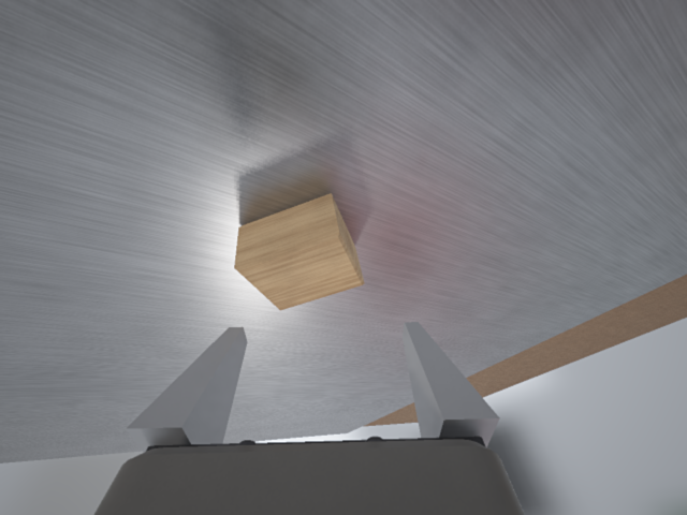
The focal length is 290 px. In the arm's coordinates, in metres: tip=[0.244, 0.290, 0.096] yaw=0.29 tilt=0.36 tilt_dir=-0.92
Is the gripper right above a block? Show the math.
Block: at (298, 254)
Spot straight below the gripper: (317, 273)
Offset right in the picture ~ -0.007 m
Offset up in the picture ~ 0.018 m
Picture right, in the arm's axes = (cos(yaw), sin(yaw)) = (cos(0.29), sin(0.29)) = (0.958, 0.286)
Picture up, in the arm's axes = (-sin(yaw), cos(yaw)) = (-0.286, 0.958)
Move = offset right * picture right + offset up * picture up = -0.007 * (0.958, 0.286) + 0.018 * (-0.286, 0.958) = (-0.012, 0.015) m
Goal = tip + move = (0.244, 0.290) + (-0.012, 0.015) = (0.232, 0.305) m
Length of the move = sqrt((-0.012)**2 + 0.015**2) = 0.019 m
Lined up (within 0.02 m)? 0.019 < 0.02, so yes
